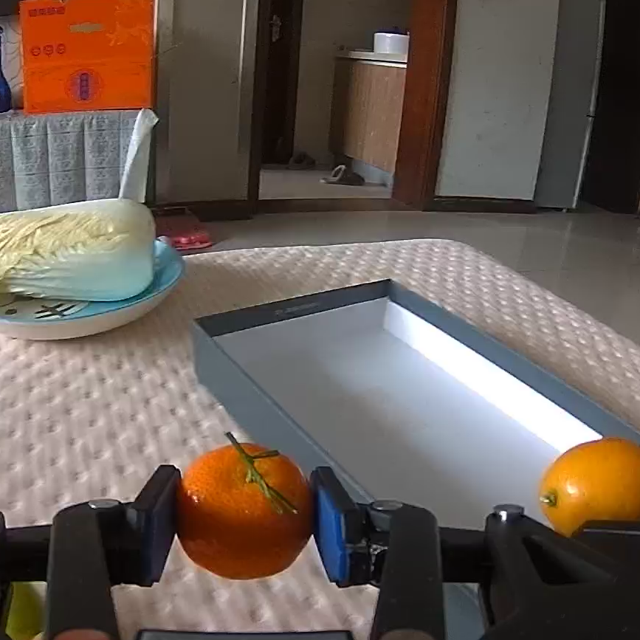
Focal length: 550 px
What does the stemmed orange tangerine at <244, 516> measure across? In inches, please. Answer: About 1.4 inches across.
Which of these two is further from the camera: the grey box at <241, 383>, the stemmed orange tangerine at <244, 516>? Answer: It would be the grey box.
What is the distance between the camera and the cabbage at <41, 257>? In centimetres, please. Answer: 41.1 centimetres.
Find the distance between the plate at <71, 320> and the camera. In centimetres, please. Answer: Estimated at 38.3 centimetres.
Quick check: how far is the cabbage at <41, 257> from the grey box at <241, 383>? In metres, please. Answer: 0.212 metres
